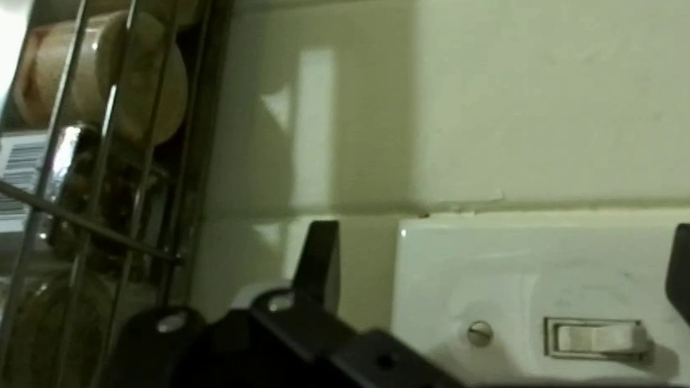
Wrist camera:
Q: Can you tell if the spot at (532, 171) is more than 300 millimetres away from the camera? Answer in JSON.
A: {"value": false}
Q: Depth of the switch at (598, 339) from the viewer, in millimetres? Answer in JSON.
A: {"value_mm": 163}
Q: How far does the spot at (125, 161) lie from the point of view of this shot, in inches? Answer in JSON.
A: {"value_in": 7.6}
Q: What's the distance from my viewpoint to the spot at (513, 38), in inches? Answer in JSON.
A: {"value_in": 8.1}
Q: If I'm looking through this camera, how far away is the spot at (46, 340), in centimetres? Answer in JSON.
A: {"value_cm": 16.4}
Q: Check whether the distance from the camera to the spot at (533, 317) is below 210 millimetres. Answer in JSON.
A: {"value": true}
